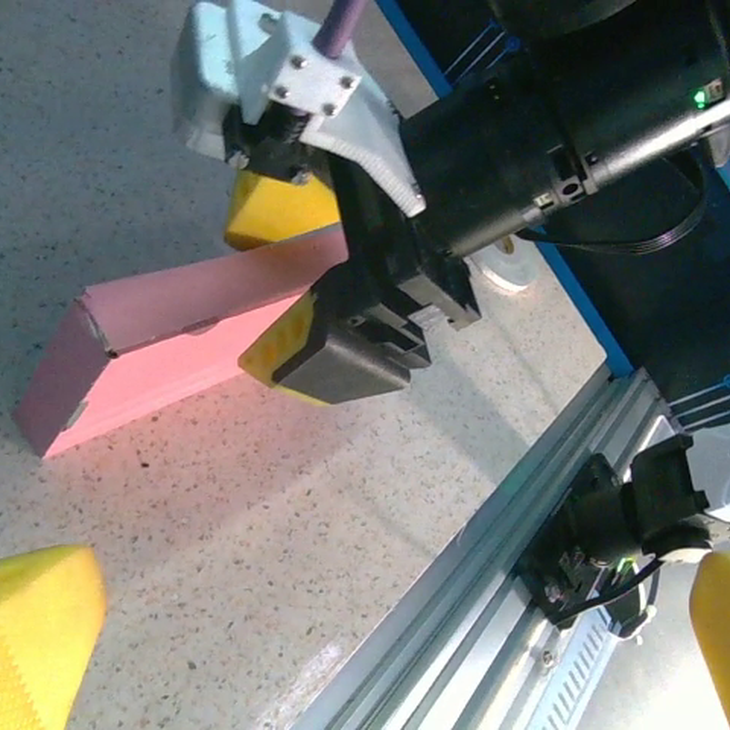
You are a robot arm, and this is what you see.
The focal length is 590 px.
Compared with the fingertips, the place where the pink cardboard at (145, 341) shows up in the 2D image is higher.
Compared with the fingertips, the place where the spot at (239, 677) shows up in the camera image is lower.
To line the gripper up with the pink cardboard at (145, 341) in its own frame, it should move 10 centimetres left and 2 centimetres down.
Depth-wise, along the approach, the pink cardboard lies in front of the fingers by 14 centimetres.
